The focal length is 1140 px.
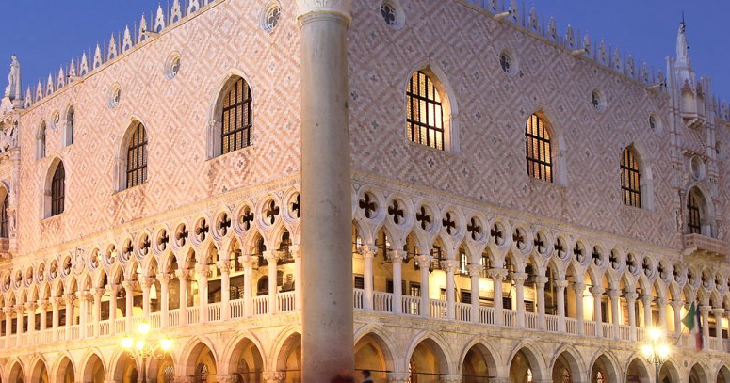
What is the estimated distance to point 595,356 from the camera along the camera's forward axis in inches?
1241

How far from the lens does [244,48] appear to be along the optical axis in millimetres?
27247

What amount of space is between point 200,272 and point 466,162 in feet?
23.3

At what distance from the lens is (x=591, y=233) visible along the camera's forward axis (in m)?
32.2

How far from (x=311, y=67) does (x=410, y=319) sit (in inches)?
264

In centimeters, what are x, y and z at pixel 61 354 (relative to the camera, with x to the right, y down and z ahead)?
(-866, 465, 3241)

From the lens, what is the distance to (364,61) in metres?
25.9

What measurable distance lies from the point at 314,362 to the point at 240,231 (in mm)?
6629

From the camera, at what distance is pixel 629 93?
35.3 meters

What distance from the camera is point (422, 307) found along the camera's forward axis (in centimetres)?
2633

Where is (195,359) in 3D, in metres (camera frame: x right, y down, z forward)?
(-4.15, 4.13, 27.90)

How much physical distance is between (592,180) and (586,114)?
76.6 inches

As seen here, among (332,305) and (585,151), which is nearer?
(332,305)

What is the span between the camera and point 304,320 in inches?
820

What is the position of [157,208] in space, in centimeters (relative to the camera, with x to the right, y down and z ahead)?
(-541, 44, 2963)

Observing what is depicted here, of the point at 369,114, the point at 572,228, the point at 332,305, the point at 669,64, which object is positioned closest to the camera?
the point at 332,305

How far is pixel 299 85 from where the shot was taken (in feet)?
82.6

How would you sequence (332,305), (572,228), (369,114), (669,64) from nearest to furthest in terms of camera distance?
(332,305) < (369,114) < (572,228) < (669,64)

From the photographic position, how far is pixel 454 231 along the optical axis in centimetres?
2768

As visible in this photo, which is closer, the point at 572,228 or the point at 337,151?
the point at 337,151

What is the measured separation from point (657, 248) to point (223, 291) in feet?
48.0

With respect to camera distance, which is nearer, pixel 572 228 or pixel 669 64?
pixel 572 228

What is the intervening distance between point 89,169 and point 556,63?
13.8 m
